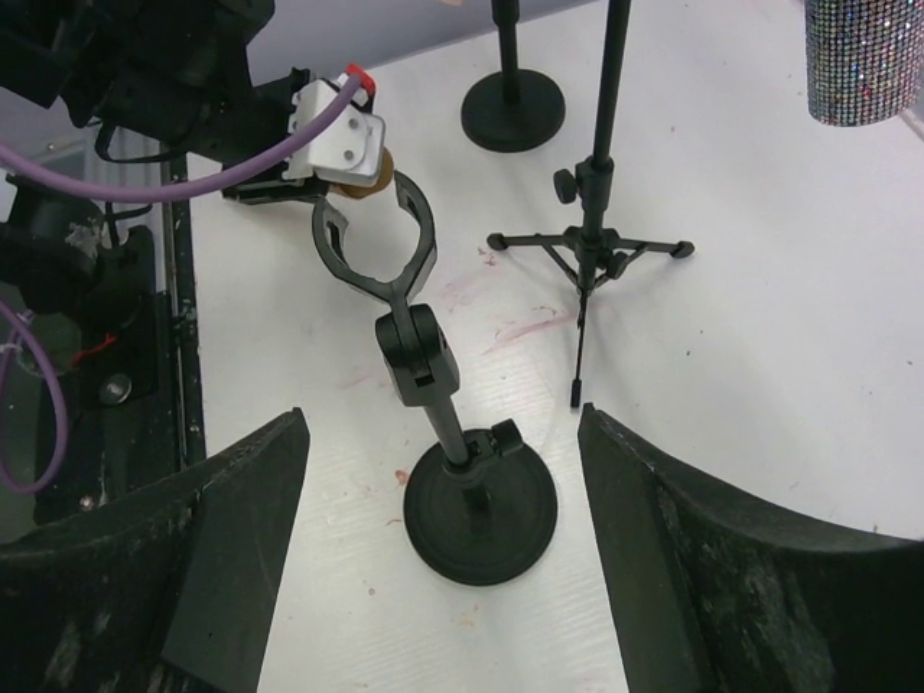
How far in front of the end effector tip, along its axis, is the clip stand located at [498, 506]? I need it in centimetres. 10.1
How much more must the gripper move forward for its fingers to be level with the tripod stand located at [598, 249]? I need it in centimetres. 24.3
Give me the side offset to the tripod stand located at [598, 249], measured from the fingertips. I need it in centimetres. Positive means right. +10.5
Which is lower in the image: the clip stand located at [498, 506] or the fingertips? the clip stand located at [498, 506]
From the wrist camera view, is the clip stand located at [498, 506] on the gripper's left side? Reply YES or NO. NO
